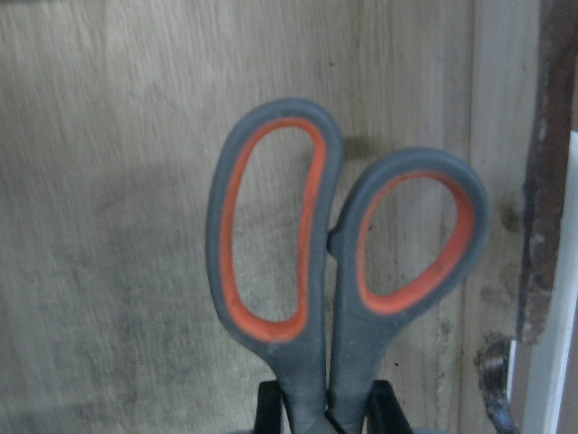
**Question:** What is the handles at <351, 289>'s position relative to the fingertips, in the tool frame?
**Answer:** right by 0.6 cm, then up by 4.6 cm, then back by 2.2 cm

